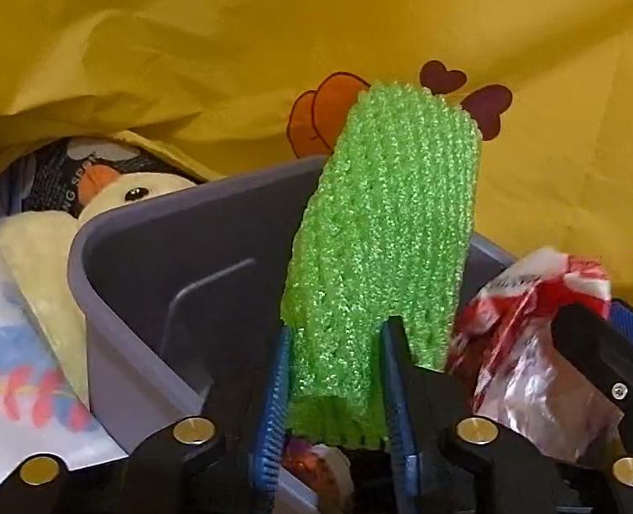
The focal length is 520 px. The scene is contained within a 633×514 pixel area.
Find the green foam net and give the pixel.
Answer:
[386, 248]

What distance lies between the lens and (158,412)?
0.555ft

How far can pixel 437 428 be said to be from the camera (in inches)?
3.36

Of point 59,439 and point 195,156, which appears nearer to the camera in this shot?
point 59,439

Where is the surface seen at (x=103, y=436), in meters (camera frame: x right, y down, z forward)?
(-0.094, 0.081, 0.204)

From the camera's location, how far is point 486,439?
0.078m

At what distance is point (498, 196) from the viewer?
413 millimetres

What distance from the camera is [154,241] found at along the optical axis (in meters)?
0.227

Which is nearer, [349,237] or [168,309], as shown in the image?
[349,237]

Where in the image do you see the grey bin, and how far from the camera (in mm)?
(143, 297), 242 mm

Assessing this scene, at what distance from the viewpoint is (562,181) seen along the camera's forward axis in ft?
1.225

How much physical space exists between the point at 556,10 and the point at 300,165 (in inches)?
8.51

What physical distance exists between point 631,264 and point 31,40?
531 millimetres

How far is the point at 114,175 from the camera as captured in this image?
0.385 metres

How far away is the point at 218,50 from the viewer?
1.540 feet

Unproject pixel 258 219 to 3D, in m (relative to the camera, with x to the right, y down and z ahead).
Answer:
(-0.034, -0.022, 0.297)

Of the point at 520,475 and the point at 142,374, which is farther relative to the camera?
the point at 142,374

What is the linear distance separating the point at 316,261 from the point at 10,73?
367 millimetres

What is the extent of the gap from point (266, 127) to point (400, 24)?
16.2cm
